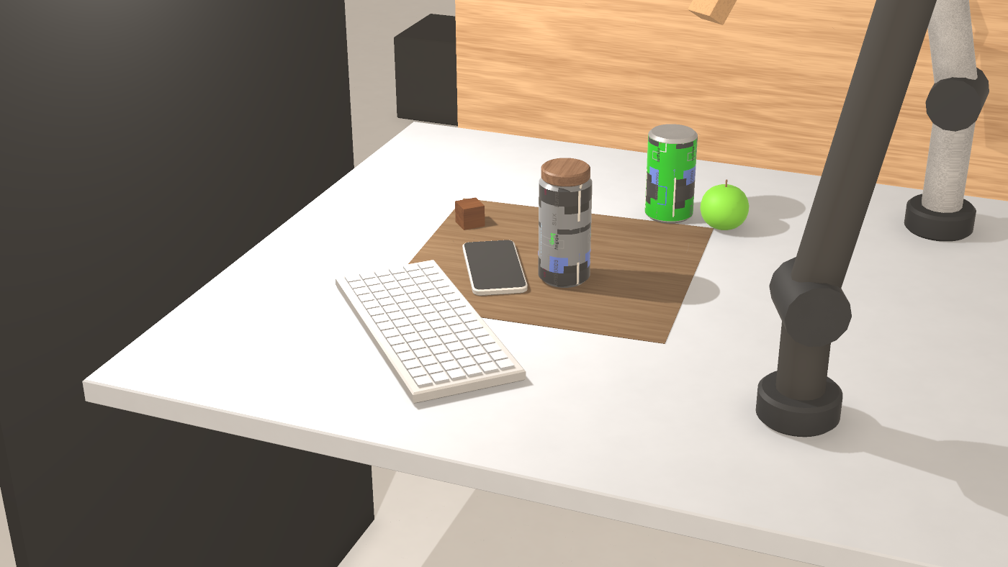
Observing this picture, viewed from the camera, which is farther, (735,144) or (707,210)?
(735,144)

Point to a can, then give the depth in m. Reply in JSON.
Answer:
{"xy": [670, 173], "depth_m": 1.865}

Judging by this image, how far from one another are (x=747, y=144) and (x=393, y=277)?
80.9 centimetres

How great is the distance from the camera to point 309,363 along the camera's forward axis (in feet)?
5.151

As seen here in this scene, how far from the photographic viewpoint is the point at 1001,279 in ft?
5.736

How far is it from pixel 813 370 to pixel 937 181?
0.539 metres

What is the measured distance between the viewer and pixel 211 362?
1574 mm

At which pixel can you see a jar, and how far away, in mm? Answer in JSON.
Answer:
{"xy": [564, 222], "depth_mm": 1686}

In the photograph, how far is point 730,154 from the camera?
2.311m

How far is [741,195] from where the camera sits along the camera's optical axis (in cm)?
185.7

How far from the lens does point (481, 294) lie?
5.619 ft

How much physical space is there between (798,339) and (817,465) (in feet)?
0.417

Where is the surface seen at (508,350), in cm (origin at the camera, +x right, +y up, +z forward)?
(0.5, -7.6, 156.8)

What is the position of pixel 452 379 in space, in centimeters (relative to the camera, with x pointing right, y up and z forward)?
(-5.5, -10.4, 150.7)

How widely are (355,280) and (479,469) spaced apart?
0.411m

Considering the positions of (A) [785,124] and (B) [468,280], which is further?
(A) [785,124]

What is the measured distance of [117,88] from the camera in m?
1.710

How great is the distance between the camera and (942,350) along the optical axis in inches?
62.62

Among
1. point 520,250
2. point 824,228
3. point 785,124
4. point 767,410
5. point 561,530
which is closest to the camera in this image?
point 824,228
